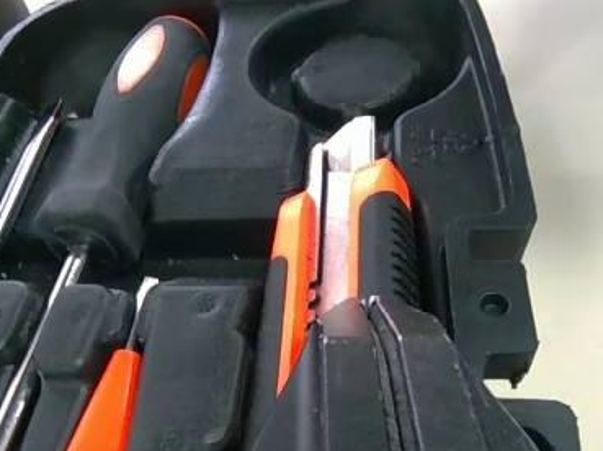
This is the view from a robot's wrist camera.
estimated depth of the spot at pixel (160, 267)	15 centimetres
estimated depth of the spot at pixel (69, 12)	20 centimetres
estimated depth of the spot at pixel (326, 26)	19 centimetres
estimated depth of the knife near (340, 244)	12 centimetres
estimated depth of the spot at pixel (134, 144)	16 centimetres
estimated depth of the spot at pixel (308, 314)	12 centimetres
